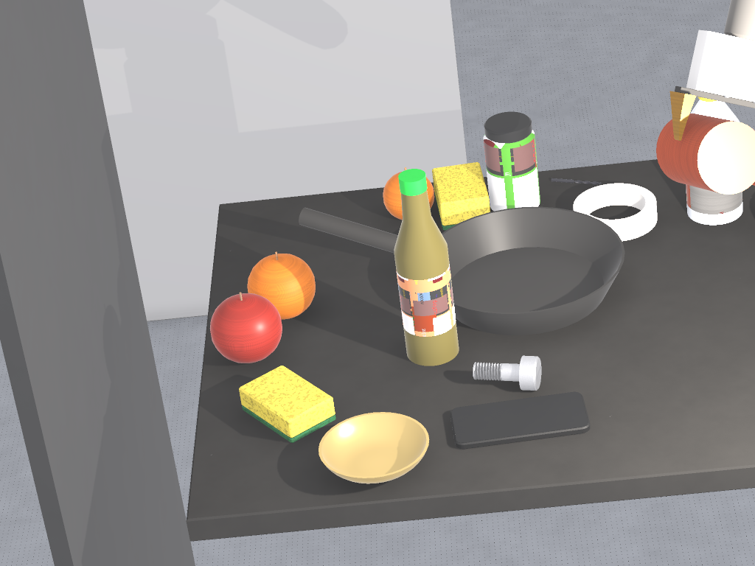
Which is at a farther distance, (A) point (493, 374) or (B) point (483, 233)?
(B) point (483, 233)

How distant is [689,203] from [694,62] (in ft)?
1.639

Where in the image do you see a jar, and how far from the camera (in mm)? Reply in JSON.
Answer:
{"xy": [511, 161], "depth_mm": 2748}

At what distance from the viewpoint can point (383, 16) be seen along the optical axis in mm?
4036

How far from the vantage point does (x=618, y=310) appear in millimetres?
2588

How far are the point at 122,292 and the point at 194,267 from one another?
1.465 metres

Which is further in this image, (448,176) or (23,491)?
(23,491)

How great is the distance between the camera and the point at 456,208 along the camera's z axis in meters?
2.771

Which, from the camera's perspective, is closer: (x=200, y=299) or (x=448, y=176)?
(x=448, y=176)

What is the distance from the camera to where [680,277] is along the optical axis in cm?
263.3

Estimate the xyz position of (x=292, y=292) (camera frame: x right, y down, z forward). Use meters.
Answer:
(-0.099, 0.012, 2.609)

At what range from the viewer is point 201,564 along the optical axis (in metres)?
3.710

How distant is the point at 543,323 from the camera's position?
2.546 metres

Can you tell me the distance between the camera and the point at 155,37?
4.053 m

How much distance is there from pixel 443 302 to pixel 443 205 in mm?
295

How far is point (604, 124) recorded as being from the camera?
4.855 metres

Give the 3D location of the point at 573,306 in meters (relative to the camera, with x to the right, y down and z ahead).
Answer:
(0.223, 0.026, 2.536)

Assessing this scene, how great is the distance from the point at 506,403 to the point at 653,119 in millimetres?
2500

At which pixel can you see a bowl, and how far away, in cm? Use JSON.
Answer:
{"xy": [374, 446], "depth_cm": 240.6}
